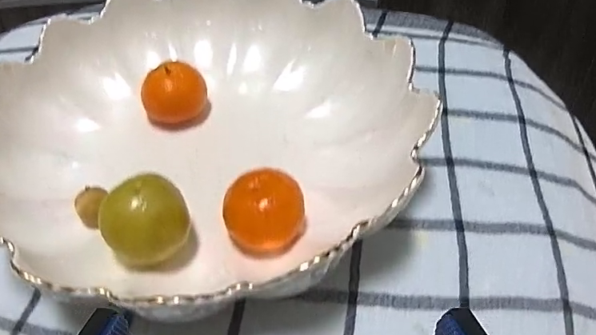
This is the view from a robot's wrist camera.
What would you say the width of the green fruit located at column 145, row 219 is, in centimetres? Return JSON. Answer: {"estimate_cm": 4.7}
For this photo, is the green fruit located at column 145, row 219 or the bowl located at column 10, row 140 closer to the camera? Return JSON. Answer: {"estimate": "green fruit"}
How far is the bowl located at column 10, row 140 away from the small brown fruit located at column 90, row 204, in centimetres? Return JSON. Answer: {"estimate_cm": 7.7}
